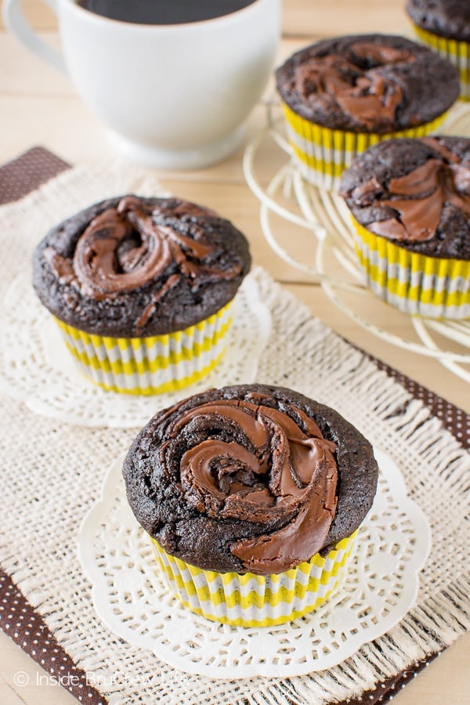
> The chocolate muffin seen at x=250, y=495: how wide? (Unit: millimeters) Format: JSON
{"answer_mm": 73}
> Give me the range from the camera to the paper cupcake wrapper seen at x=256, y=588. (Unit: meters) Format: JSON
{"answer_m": 0.371}
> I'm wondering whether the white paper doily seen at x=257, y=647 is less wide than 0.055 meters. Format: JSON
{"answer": false}
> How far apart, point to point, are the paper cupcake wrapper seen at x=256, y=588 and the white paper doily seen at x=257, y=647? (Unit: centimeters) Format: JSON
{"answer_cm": 2.1}
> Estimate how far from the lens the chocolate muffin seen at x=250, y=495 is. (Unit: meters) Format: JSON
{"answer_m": 0.369}
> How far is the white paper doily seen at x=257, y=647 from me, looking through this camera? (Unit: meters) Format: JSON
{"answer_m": 0.379}
